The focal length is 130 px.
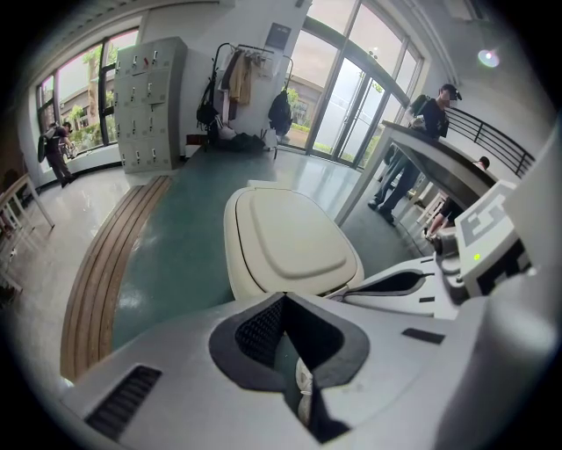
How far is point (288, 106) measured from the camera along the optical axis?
4.806 feet

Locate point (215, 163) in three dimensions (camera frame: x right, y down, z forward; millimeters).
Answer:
(-729, -664, 1255)

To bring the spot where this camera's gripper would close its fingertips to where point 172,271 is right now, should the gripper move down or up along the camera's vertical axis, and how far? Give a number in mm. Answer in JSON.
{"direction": "down", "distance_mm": 137}

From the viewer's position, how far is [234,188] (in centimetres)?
99.5

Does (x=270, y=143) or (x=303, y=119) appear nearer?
(x=270, y=143)

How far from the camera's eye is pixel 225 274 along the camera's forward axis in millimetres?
514

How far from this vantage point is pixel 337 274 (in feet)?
0.593

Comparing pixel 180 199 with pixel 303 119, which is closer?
pixel 180 199

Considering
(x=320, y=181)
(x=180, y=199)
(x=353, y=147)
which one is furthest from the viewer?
(x=353, y=147)

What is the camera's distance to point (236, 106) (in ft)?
4.550

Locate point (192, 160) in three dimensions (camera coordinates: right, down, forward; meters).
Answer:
(-1.003, -0.723, 1.208)

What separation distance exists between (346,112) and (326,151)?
993 millimetres

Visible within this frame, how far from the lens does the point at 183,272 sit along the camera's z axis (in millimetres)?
459

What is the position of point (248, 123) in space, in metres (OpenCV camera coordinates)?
(-0.543, -1.569, 1.698)

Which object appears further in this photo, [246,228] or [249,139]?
[249,139]

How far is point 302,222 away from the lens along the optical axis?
0.230 m

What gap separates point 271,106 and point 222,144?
879 mm

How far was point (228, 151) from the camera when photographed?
1.630 m

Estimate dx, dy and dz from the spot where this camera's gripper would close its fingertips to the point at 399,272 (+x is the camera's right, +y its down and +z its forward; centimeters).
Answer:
(11.8, -0.2, 0.3)

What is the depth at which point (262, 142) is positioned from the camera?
182.7 centimetres

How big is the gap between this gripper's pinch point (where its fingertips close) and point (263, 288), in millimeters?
52

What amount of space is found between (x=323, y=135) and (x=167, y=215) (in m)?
3.051

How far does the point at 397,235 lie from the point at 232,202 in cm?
163.6

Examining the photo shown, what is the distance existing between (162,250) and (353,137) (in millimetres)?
3752

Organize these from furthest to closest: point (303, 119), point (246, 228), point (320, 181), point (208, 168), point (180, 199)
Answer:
point (303, 119)
point (320, 181)
point (208, 168)
point (180, 199)
point (246, 228)

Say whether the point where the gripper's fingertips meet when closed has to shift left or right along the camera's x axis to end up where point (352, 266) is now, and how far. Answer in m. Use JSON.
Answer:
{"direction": "right", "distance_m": 0.105}

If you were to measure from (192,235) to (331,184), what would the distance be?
1.697 metres
